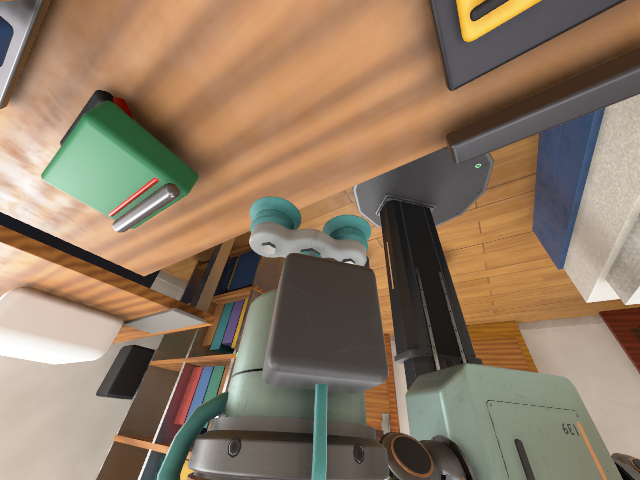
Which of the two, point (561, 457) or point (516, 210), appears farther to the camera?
point (516, 210)

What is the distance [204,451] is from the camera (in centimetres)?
6.3

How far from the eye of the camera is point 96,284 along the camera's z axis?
77.6cm

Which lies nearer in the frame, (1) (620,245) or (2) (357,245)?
(2) (357,245)

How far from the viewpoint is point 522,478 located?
1.205ft

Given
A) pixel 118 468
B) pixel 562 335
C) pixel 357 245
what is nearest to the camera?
pixel 357 245

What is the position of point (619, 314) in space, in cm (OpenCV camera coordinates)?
(286.2, 71.2, 223.7)

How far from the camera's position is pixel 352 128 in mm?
290

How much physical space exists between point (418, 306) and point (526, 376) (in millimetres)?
297

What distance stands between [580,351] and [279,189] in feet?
11.420

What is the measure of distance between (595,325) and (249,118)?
12.041ft

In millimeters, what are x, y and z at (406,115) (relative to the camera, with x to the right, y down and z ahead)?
(101, -146, 274)

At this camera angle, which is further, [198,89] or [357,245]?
[198,89]

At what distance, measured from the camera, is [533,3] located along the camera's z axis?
0.550 feet

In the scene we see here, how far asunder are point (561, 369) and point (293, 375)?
3519 mm

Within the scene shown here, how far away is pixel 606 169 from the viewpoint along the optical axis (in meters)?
0.703

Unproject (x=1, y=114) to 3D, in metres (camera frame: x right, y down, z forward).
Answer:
(-0.422, -0.166, 0.310)

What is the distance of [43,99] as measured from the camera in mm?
290

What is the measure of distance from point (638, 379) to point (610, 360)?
0.599 feet

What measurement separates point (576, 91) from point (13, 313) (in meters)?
1.397

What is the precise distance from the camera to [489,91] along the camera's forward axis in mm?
249

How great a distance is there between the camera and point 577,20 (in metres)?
0.178

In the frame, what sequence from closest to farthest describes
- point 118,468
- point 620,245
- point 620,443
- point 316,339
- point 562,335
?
1. point 316,339
2. point 620,245
3. point 118,468
4. point 620,443
5. point 562,335
